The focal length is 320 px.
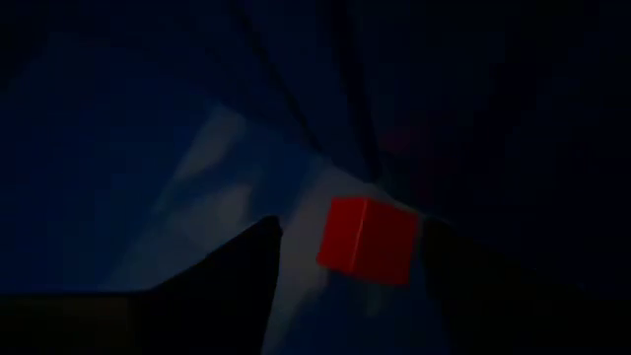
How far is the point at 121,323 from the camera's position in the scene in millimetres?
35

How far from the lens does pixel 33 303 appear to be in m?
0.037

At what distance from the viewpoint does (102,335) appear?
36mm

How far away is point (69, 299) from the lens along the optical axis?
0.037 m

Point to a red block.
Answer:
(370, 240)
